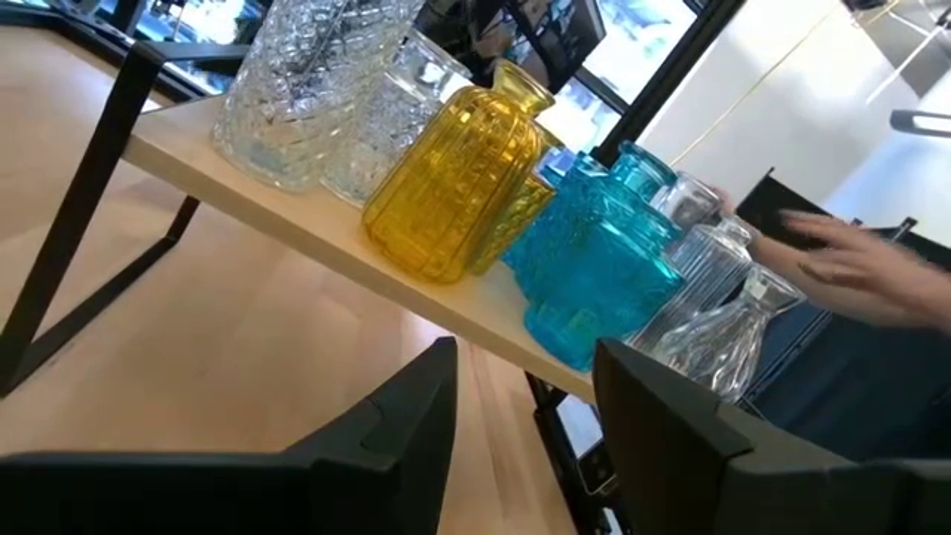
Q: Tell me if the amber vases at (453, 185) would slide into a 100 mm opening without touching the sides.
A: Yes
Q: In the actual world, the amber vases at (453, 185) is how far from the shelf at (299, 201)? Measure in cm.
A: Around 7.8 cm.
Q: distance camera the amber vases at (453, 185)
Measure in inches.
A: About 9.7 in from the camera.
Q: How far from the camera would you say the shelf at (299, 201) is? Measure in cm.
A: It's 23.9 cm away.
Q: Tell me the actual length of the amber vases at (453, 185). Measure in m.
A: Best guess, 0.116 m.
